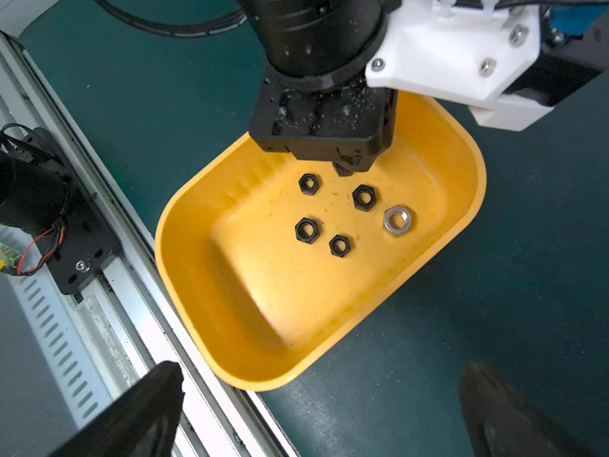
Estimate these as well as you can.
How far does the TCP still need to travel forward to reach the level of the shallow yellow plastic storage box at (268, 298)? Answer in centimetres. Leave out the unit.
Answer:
14.9
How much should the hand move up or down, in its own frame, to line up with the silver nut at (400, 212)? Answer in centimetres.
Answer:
down: 2.9
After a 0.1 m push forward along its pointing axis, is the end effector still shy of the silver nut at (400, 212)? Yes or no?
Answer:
Yes
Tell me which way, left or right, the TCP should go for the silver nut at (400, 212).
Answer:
right
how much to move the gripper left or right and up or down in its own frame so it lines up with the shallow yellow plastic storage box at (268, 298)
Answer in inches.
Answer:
left: 1.7; down: 3.9
